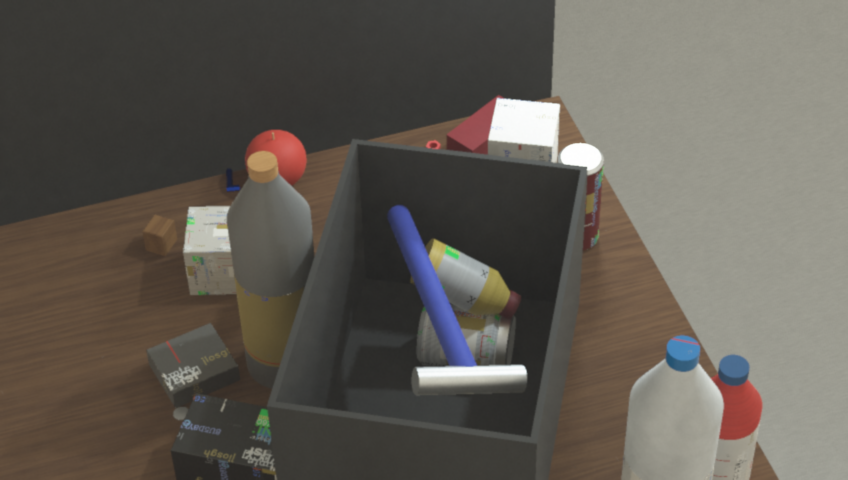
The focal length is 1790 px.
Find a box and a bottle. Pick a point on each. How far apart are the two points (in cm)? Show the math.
Box: pixel (193, 365), depth ≈ 199.4 cm
Bottle: pixel (268, 262), depth ≈ 185.1 cm
Difference across the image ≈ 15.1 cm
Depth difference = 199.4 - 185.1 = 14.3 cm
Straight-line distance = √(difference across the image² + depth difference²) = √(15.1² + 14.3²) = 20.8 cm
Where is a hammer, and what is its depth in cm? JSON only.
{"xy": [447, 328], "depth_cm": 179.7}
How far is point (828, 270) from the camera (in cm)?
315.9
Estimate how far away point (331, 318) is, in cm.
193.4
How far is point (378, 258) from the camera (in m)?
2.083
